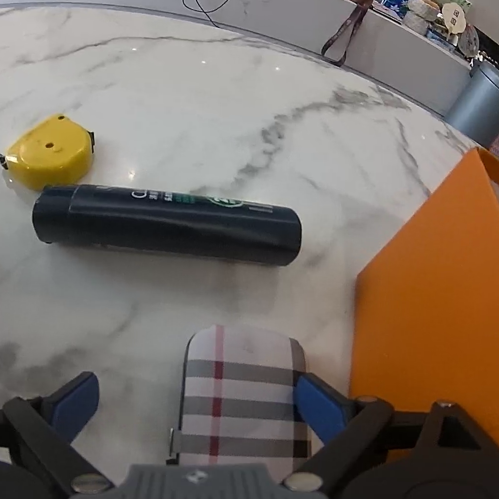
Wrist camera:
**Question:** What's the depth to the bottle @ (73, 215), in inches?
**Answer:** The camera is 6.2 in from the bottle @ (73, 215).

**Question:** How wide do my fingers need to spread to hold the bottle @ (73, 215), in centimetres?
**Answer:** Best guess: 2.9 cm.

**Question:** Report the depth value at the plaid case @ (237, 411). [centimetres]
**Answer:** Depth: 14.0 cm.

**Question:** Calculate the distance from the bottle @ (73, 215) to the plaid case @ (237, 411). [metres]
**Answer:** About 0.113 m apart.

